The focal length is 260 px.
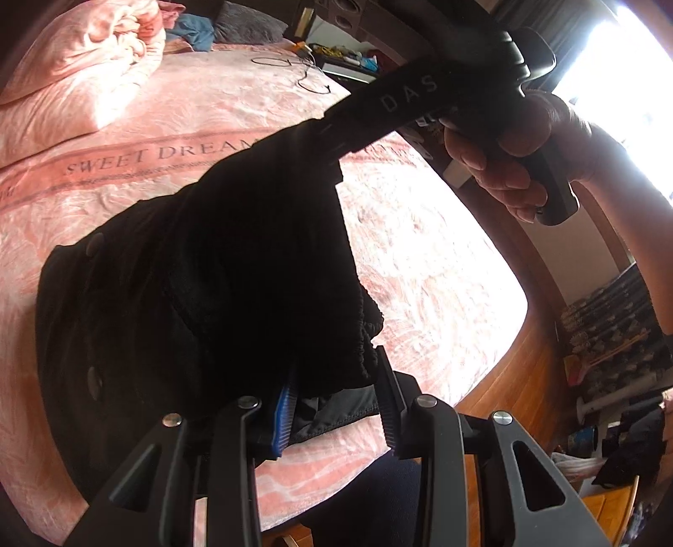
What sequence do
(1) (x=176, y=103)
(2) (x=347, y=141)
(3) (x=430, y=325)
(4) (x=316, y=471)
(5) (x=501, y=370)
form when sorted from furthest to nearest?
(5) (x=501, y=370), (1) (x=176, y=103), (3) (x=430, y=325), (4) (x=316, y=471), (2) (x=347, y=141)

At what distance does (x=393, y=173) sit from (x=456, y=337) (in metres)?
0.415

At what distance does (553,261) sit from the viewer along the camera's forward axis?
4.888 feet

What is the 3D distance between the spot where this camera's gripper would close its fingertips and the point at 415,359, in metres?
0.238

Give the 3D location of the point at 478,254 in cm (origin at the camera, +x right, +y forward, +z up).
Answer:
(35.2, 56.3, 7.8)

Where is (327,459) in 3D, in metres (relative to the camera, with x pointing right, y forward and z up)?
(-0.009, 0.223, -0.179)

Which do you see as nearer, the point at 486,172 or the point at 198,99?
the point at 486,172

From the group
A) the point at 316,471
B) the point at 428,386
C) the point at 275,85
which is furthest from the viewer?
the point at 275,85

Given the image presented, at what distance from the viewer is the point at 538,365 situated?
111.9 centimetres

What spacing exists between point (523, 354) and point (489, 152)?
143.8cm

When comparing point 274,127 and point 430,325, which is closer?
point 430,325

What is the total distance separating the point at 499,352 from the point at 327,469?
0.395m

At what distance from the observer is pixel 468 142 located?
0.341 feet

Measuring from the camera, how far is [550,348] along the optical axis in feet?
4.227

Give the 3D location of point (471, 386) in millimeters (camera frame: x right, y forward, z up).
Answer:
(220, 354, -162)

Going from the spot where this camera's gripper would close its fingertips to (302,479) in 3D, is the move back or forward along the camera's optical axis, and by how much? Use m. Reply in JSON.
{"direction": "forward", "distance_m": 0.073}

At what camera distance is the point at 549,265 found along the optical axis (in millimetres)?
1529

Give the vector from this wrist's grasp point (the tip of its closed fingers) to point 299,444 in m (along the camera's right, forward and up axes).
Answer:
(-0.036, 0.094, -0.126)

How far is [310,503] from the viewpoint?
0.643 feet

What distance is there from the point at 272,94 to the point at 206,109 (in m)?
0.227

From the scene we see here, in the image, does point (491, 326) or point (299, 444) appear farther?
point (491, 326)

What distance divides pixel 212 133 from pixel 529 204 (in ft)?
1.789

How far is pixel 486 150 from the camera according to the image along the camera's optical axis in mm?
103

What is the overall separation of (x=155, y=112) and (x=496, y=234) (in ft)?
6.912

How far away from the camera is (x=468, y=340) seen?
39.6 cm

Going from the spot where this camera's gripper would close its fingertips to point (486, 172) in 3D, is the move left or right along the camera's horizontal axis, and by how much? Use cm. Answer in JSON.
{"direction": "right", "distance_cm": 8.2}

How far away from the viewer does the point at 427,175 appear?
0.676m
